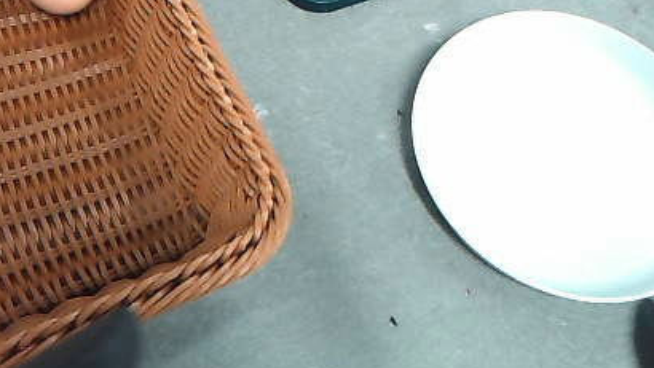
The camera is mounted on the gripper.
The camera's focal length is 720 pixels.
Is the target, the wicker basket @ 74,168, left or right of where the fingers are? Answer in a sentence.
With the gripper as reference, the wicker basket @ 74,168 sits to the left.
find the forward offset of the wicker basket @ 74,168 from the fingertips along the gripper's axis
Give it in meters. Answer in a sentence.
Depth-wise, along the approach, the wicker basket @ 74,168 lies in front of the fingers by 0.230 m.
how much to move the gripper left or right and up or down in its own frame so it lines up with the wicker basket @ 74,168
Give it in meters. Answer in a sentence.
The in-plane displacement from the gripper axis to the wicker basket @ 74,168 amounts to 0.157 m to the left and 0.064 m down.
